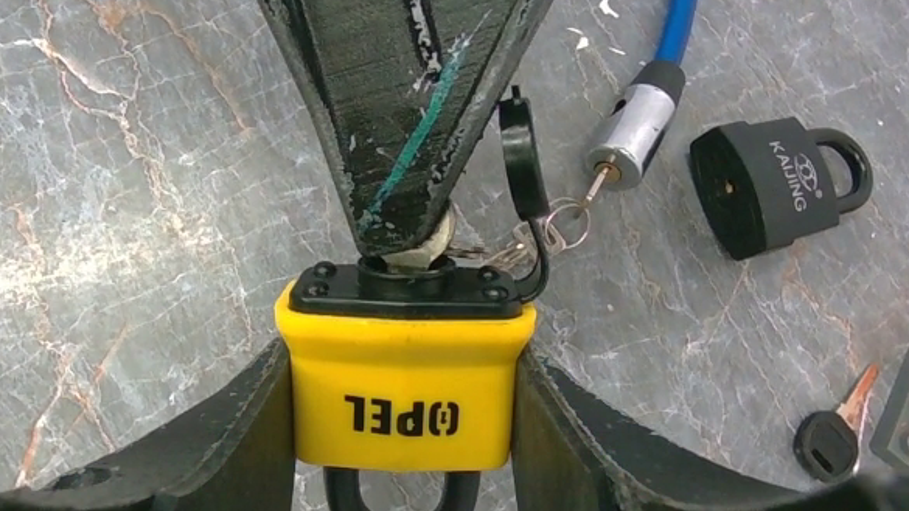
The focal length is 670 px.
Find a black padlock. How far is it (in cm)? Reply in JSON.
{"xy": [762, 177], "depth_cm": 27.3}
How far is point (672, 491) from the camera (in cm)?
6.9
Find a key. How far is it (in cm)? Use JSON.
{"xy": [825, 446], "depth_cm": 27.7}
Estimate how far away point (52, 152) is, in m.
0.238
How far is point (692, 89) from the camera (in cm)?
31.3
